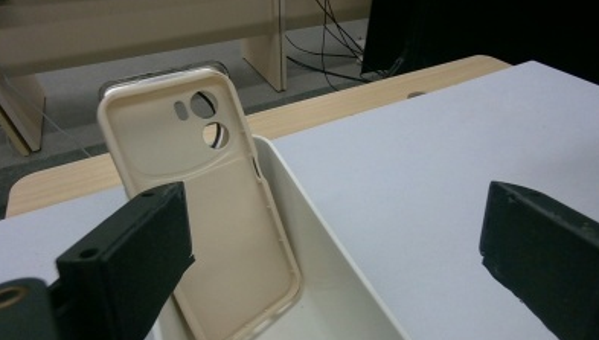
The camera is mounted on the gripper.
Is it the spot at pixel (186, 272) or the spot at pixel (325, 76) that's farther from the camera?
The spot at pixel (325, 76).
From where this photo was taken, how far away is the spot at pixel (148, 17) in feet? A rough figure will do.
About 4 ft.
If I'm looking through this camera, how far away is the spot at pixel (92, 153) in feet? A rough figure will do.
About 5 ft.
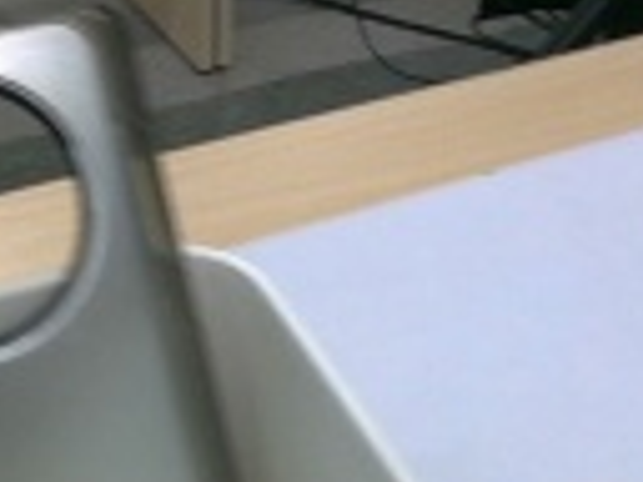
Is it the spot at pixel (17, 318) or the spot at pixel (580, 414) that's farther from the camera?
The spot at pixel (580, 414).
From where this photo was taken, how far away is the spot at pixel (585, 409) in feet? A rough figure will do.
About 1 ft.
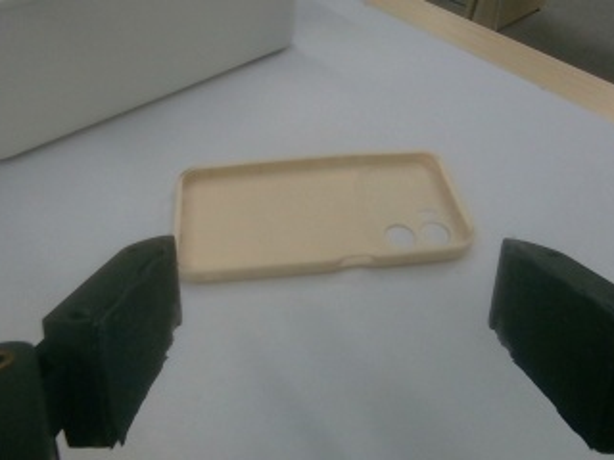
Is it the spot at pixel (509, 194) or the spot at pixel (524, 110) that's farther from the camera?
The spot at pixel (524, 110).
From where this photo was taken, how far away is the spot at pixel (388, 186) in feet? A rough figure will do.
About 1 ft.
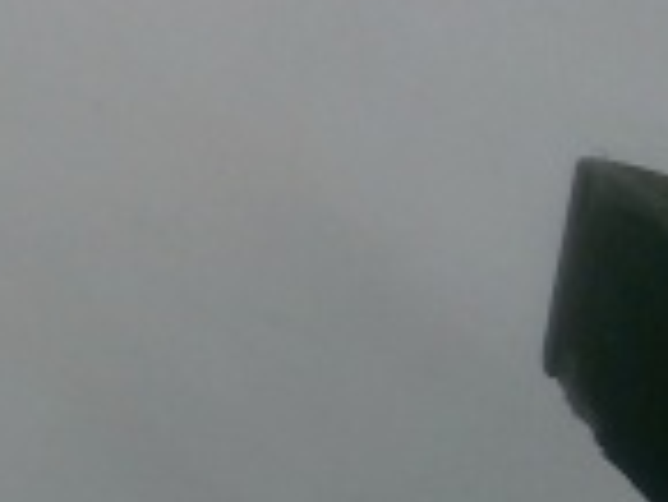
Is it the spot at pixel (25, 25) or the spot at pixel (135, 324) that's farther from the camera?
The spot at pixel (25, 25).
